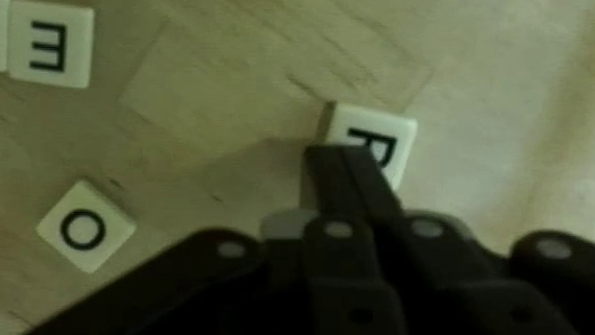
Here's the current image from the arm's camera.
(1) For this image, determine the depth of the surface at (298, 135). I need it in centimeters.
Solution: about 18 centimeters
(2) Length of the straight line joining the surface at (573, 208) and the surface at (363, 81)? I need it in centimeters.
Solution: about 6 centimeters
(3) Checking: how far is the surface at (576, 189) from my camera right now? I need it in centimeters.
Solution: about 19 centimeters
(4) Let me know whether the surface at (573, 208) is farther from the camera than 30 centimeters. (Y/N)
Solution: N
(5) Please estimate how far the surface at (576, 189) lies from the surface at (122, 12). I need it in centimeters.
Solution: about 11 centimeters
